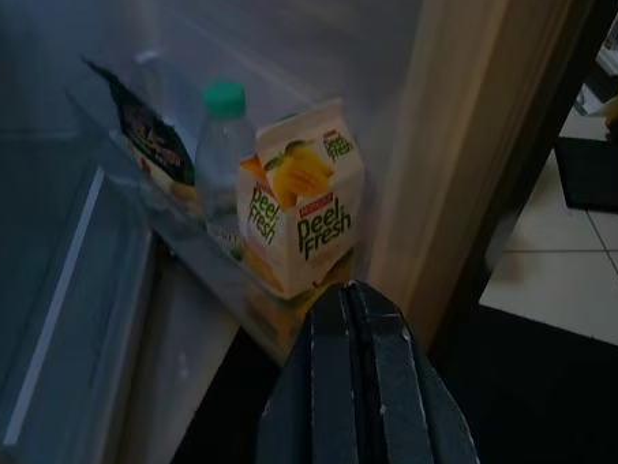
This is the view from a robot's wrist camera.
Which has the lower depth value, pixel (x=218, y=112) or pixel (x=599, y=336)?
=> pixel (x=218, y=112)
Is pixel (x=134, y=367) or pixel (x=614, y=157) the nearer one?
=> pixel (x=134, y=367)
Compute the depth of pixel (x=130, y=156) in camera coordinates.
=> about 20.6 inches
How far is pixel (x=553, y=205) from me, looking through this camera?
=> about 41.1 inches
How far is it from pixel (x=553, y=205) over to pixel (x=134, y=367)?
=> about 31.5 inches
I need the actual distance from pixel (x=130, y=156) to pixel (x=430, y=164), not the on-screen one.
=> about 12.6 inches
